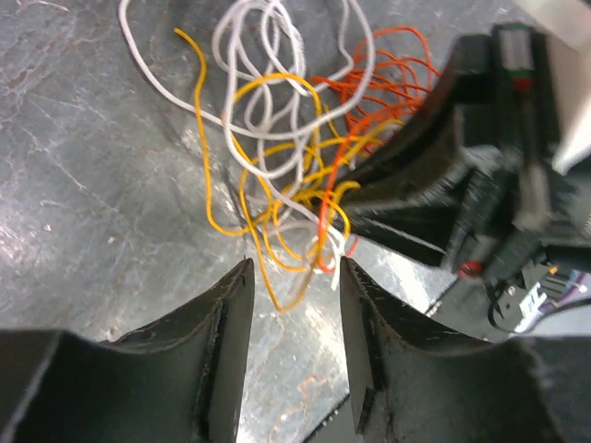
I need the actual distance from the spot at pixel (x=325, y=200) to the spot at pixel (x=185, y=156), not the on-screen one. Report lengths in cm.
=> Straight-line distance, the spot at pixel (x=325, y=200) to the spot at pixel (x=185, y=156): 7.5 cm.
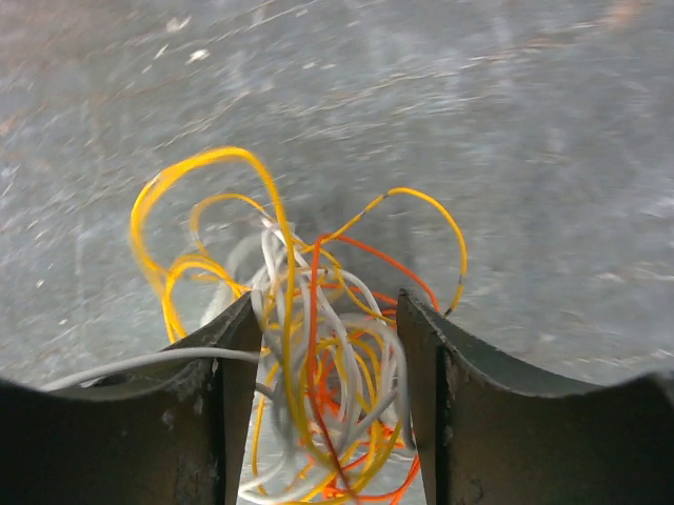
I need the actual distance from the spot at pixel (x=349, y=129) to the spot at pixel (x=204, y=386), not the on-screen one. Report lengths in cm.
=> Straight-line distance, the spot at pixel (x=349, y=129) to the spot at pixel (x=204, y=386): 16.9 cm.
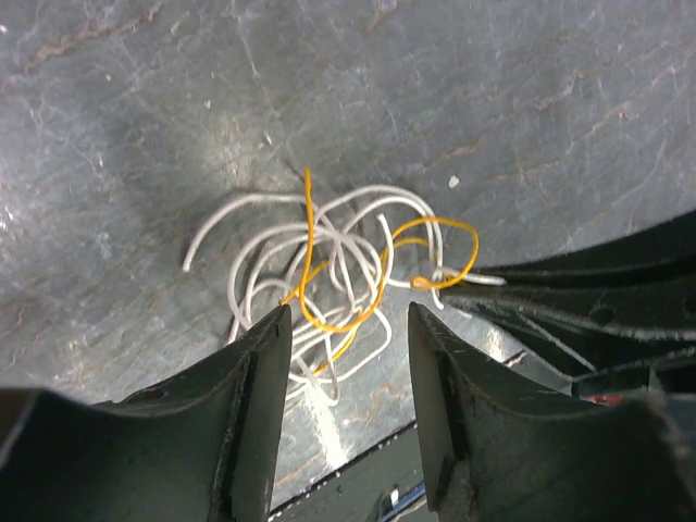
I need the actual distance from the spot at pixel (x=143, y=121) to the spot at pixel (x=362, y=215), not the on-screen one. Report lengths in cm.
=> Straight-line distance, the spot at pixel (x=143, y=121) to the spot at pixel (x=362, y=215): 10.6 cm.
